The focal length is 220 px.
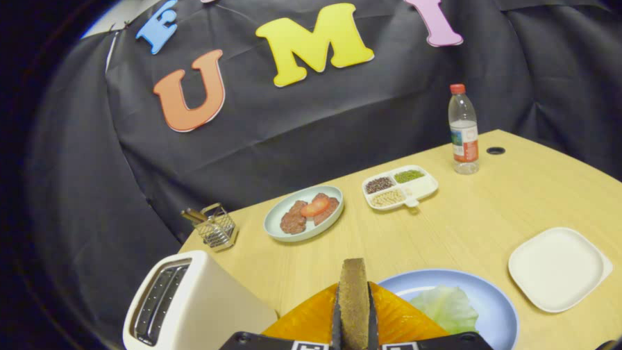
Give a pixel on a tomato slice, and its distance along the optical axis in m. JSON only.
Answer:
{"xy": [314, 205], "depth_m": 0.532}

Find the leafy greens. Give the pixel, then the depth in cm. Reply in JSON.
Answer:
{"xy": [447, 308], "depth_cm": 16.2}

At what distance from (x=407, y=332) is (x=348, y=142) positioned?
0.730 metres

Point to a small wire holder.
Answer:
(216, 226)

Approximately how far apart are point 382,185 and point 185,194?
771 millimetres

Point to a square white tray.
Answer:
(557, 270)

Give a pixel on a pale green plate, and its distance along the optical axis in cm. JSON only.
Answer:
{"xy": [273, 219], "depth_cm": 55.9}

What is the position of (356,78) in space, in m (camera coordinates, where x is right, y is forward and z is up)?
(0.136, 0.685, 0.380)

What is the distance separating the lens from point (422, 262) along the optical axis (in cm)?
27.3

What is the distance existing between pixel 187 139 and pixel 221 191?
10.60 inches

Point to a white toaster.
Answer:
(187, 317)

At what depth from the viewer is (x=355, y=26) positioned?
24.17 inches

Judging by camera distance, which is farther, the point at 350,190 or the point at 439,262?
the point at 350,190

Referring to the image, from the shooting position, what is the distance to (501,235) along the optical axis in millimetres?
240

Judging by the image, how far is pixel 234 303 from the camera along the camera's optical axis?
0.195 meters

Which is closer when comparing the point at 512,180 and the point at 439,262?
the point at 439,262

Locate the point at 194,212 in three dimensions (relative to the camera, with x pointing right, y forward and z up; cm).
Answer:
(-29.5, 49.3, -9.7)

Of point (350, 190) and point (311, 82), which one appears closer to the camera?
point (350, 190)

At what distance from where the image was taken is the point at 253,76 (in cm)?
69.6

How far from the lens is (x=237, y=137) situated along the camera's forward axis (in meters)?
0.758

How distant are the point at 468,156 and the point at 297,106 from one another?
55.2cm

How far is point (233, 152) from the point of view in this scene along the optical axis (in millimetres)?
773

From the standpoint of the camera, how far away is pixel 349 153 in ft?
2.535
